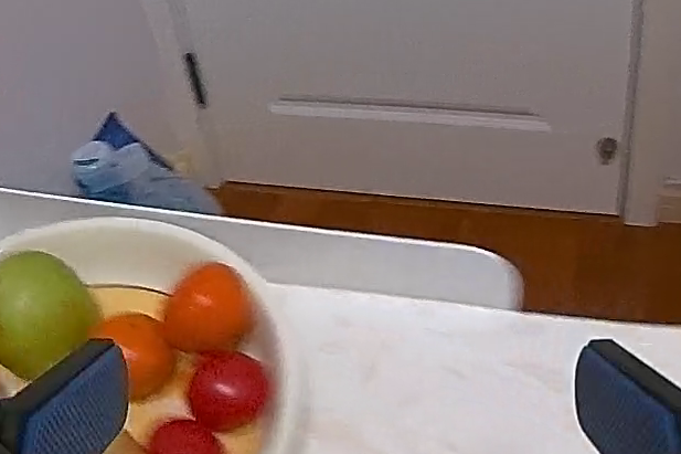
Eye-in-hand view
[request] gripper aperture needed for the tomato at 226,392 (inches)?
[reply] My estimate is 1.1 inches.
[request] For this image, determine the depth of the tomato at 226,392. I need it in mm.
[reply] That's 292 millimetres.
